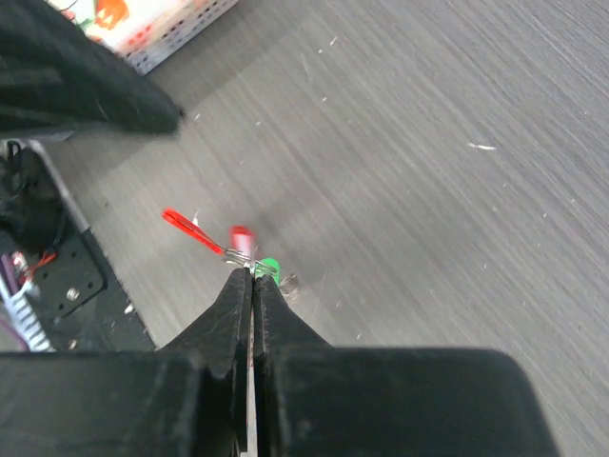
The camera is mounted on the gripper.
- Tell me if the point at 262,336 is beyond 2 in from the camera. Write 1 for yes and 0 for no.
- 1
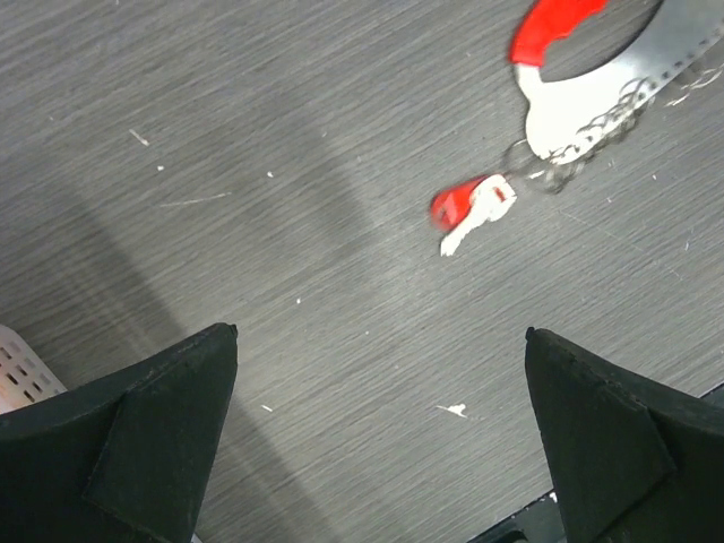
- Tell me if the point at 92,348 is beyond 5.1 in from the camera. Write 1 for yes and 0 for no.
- 1
